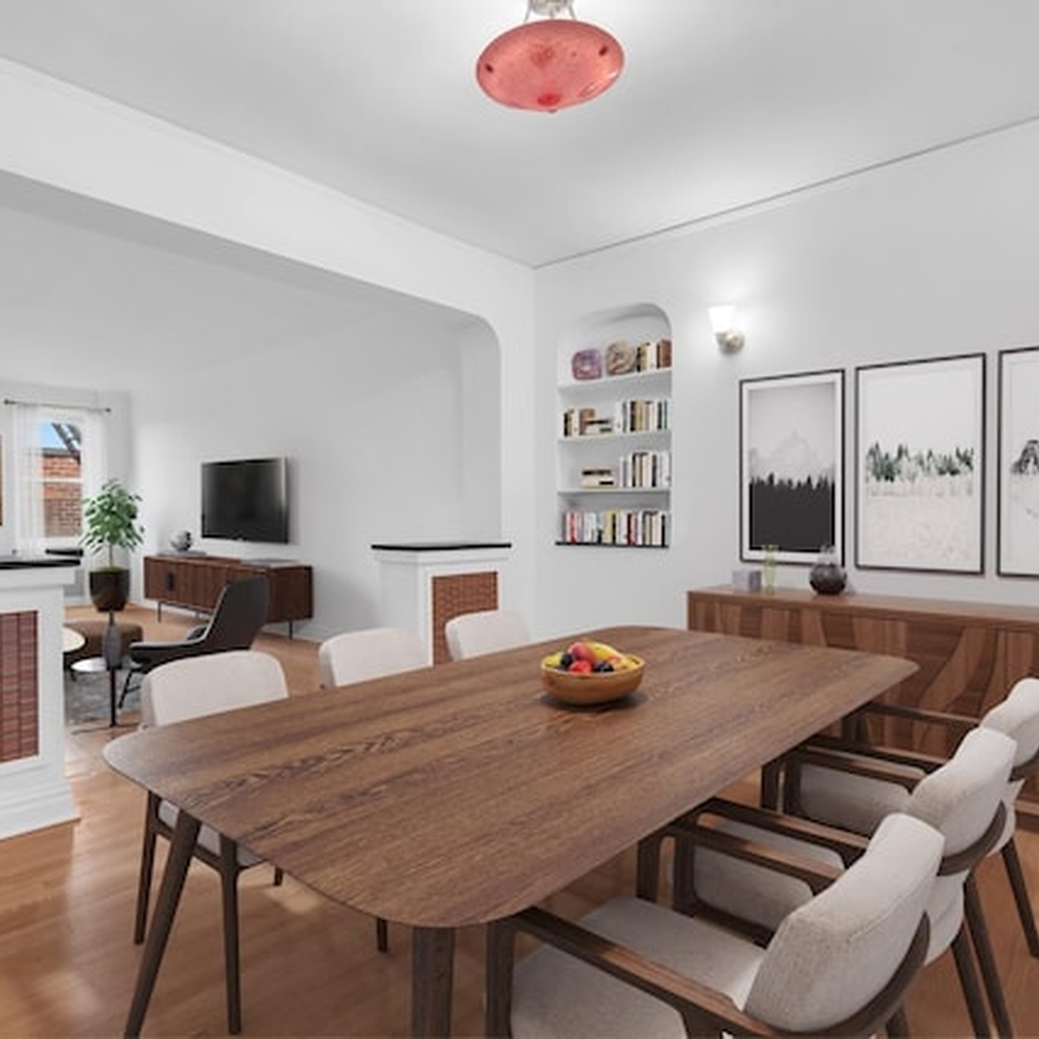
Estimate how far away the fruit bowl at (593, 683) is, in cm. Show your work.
Endpoints: (542, 686), (643, 678)
Physical size: about 23.8 cm
Apparent size = sqrt((643 - 542)^2 + (686 - 678)^2) = 101 px
Focal length: about 740 px
Depth = focal length * physical size / apparent size = 740 * 23.8 / 101 = 174.4 cm
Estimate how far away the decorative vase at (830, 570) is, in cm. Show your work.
Endpoints: (828, 545), (828, 596)
Physical size: about 23.4 cm
Apparent size = 596 - 545 = 51 px
Depth = focal length * physical size / apparent size = 740 * 23.4 / 51 = 339.5 cm
